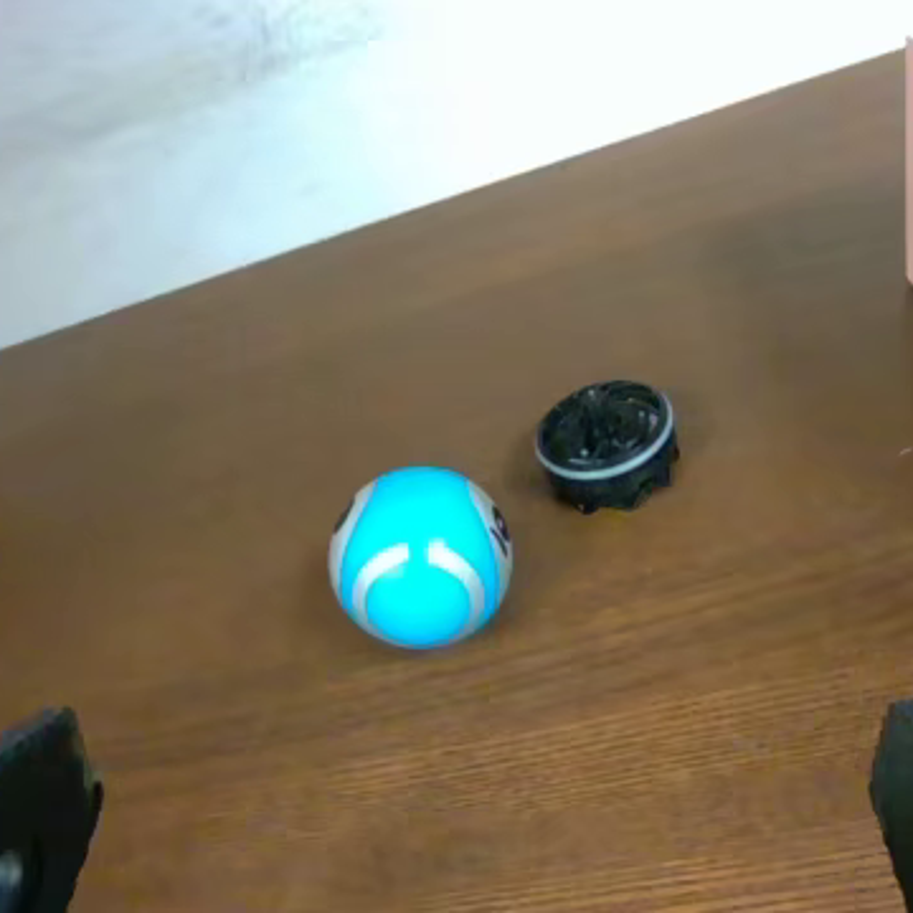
From where the picture was taken, the blue ball is about 251 mm away.
With the gripper as reference, the blue ball sits to the left.
